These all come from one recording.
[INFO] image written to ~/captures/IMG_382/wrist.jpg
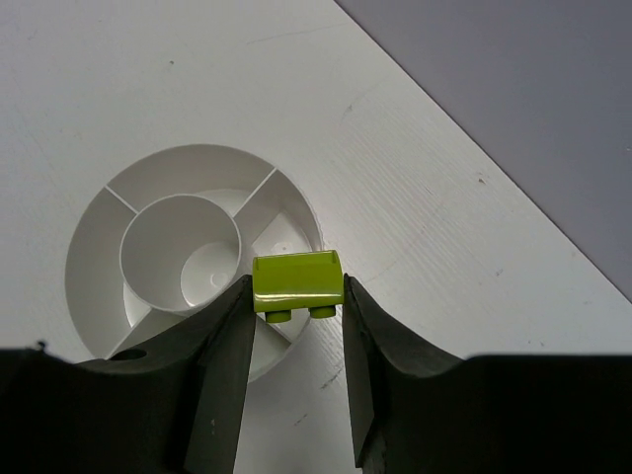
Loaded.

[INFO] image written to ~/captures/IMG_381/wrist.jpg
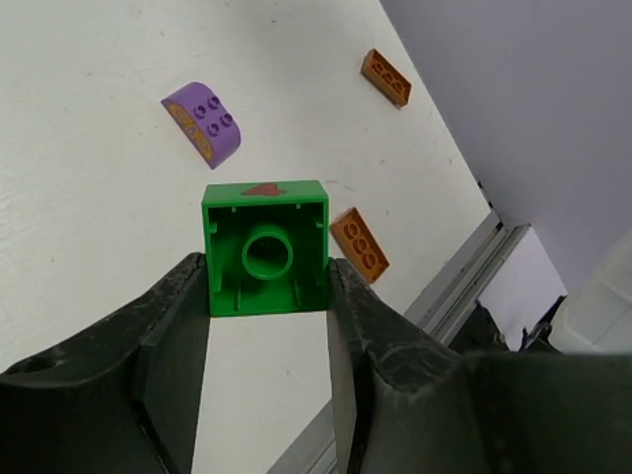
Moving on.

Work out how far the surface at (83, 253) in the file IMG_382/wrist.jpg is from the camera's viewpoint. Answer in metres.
0.23 m
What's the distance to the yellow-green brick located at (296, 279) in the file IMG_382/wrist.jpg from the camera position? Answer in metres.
0.14 m
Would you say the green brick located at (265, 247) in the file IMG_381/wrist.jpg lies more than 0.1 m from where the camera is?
yes
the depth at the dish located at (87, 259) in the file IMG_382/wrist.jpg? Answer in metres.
0.24 m
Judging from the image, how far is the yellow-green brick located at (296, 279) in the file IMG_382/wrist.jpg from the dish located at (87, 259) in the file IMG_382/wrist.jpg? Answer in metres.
0.16 m
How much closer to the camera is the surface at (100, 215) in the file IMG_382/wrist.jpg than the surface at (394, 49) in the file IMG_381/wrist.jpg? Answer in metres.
0.38 m
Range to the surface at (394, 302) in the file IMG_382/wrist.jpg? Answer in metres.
0.31 m
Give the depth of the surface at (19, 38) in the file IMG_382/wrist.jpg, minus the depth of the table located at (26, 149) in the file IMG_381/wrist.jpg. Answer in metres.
0.05 m
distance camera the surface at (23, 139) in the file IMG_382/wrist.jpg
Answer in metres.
0.34 m
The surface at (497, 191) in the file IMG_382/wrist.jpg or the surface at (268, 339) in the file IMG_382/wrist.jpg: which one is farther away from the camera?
the surface at (497, 191) in the file IMG_382/wrist.jpg
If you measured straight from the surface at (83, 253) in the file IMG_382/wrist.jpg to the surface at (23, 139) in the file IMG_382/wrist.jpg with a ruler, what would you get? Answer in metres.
0.19 m
